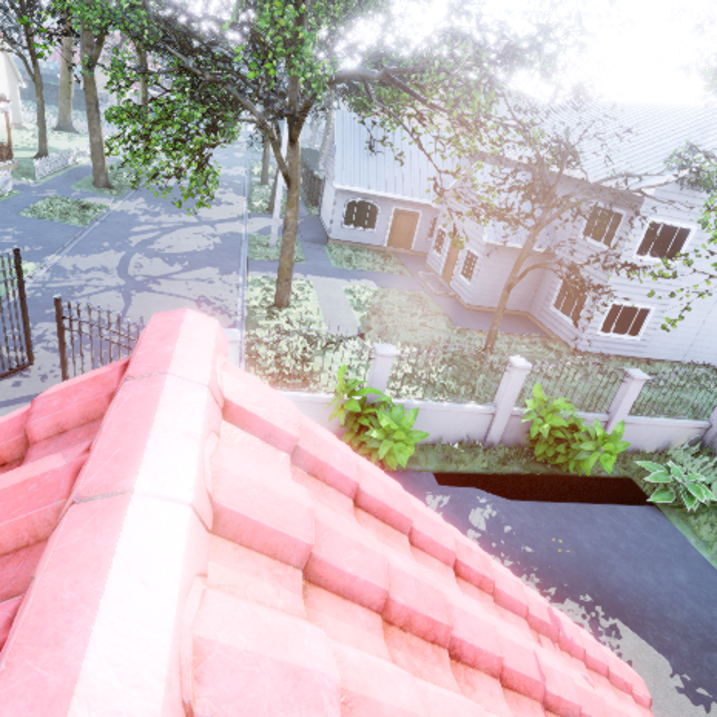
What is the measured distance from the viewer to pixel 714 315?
63.9ft

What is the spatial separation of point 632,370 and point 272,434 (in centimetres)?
1264

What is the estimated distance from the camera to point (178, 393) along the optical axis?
5.14 feet

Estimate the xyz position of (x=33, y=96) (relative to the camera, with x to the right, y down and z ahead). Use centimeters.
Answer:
(-3991, -3201, 6098)

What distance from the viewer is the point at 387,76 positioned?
11009 mm

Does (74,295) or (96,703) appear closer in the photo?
(96,703)

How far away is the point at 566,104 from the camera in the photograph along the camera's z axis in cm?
2829

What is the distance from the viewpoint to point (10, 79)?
39744 mm

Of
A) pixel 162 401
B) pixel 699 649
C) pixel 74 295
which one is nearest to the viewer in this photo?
pixel 162 401

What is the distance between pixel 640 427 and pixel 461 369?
524 cm

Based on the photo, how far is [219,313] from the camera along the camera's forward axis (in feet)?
55.3

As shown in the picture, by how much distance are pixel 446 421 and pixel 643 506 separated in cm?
508

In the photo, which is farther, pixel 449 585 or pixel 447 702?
pixel 449 585

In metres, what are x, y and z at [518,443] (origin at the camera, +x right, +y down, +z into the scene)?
(4.13, 2.21, 12.73)

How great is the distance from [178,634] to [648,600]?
425 inches

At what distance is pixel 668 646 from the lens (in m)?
8.30

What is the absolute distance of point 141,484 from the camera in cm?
118

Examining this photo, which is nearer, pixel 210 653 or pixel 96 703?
pixel 96 703

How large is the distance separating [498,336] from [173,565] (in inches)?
759

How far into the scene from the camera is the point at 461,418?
1199 cm

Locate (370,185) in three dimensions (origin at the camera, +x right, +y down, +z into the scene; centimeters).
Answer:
(62, -899, 2615)

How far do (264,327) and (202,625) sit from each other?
1588cm

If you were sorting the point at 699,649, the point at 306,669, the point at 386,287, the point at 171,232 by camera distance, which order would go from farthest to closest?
the point at 171,232
the point at 386,287
the point at 699,649
the point at 306,669
